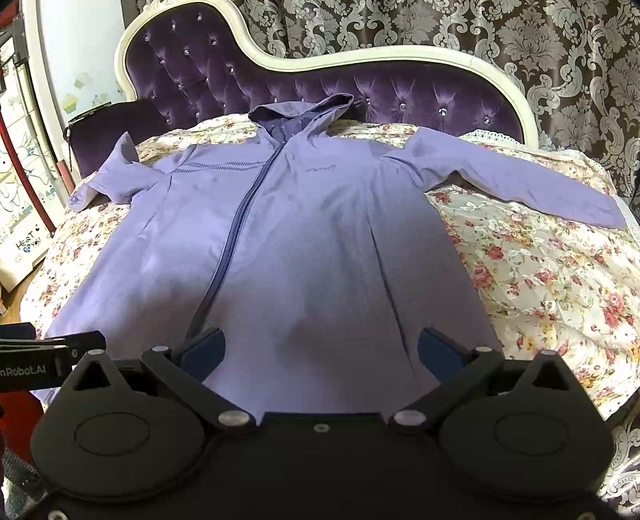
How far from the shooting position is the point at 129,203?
0.412 meters

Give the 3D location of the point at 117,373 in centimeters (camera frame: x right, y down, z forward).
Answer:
(-5.6, 3.0, 6.3)

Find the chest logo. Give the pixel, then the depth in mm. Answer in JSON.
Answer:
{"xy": [321, 168], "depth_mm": 434}

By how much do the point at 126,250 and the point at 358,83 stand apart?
60.3cm

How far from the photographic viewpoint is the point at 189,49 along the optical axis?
0.689m

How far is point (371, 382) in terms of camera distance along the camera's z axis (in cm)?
18.3

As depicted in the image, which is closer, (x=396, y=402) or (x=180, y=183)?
(x=396, y=402)

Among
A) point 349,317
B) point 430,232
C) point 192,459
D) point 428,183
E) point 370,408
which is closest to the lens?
point 192,459

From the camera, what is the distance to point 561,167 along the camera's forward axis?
404 millimetres

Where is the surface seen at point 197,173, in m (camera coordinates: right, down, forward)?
(-0.199, -0.142, 0.425)

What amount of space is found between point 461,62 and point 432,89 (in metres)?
0.099

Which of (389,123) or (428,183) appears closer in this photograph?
(428,183)

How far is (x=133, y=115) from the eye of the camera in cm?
72.4

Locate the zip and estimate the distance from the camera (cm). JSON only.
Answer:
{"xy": [236, 223], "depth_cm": 31.7}

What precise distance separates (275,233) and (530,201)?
0.340m

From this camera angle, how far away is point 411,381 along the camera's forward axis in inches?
7.17

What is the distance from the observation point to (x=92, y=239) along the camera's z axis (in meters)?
0.382

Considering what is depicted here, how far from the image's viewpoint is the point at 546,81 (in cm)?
39.6

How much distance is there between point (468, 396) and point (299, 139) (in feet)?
1.700
